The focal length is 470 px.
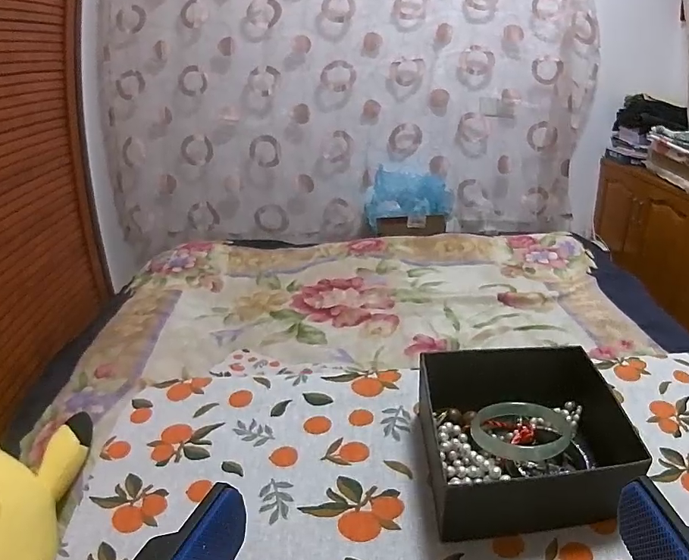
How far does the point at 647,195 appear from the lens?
169.9 cm

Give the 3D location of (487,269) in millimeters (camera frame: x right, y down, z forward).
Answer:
(411, -36, 1308)

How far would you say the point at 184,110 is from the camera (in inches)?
76.80

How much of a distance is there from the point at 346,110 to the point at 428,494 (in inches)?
76.29

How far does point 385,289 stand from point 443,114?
3.797 ft

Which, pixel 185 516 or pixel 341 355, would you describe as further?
pixel 341 355

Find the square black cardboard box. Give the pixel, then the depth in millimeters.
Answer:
(528, 444), 275 millimeters

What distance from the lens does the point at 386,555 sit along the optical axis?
23.7 centimetres

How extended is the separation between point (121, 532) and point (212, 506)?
237 millimetres

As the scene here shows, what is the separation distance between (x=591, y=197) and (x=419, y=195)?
908 mm

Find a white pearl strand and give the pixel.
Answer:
(464, 455)

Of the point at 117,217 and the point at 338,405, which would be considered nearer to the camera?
the point at 338,405

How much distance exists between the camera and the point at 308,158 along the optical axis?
206.6cm

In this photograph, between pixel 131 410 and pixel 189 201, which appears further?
pixel 189 201

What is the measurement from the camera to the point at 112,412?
0.71 meters

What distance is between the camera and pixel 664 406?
0.32 metres

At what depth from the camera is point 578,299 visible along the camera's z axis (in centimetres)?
112.0

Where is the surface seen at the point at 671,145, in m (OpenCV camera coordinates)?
(1.236, -0.594, 1.458)

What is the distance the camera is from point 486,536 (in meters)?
0.24
